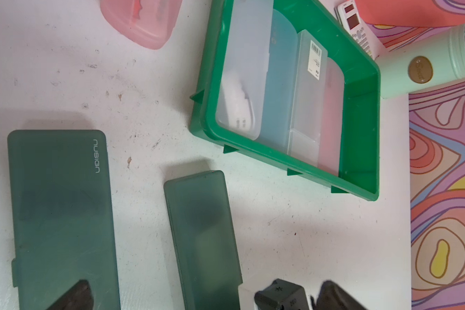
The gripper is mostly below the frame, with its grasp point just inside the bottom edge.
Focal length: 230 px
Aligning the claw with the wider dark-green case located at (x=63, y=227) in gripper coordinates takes 0.11 meters to the left and 0.04 meters down.
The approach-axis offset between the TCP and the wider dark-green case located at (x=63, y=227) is 0.08 meters.
